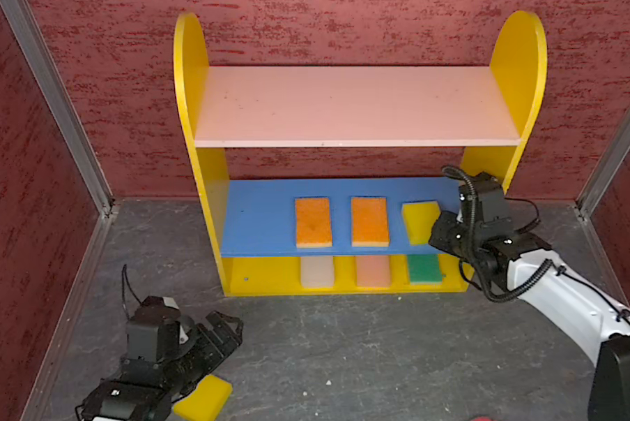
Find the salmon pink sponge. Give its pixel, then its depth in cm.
(373, 269), 107.0 cm
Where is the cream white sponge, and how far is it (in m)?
(318, 269), 1.060 m
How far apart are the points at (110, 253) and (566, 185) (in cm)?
109.5
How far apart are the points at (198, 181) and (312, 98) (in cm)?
22.9
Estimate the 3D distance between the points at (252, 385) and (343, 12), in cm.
69.7
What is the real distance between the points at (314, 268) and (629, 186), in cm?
72.7
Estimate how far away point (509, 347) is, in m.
0.991
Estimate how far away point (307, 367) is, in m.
0.959
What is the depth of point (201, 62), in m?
0.858
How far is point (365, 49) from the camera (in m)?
0.960
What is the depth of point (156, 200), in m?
1.246
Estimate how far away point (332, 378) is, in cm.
94.3
